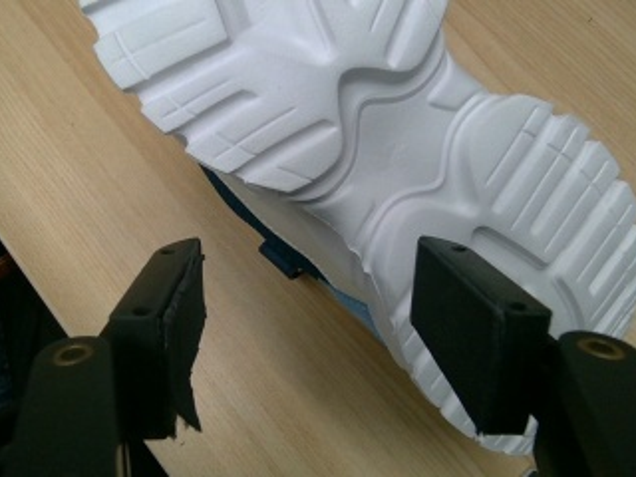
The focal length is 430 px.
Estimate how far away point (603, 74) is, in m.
0.214
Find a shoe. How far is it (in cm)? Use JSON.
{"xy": [317, 96], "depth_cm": 11.0}
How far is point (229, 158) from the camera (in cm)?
10.5
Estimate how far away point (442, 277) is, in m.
0.086
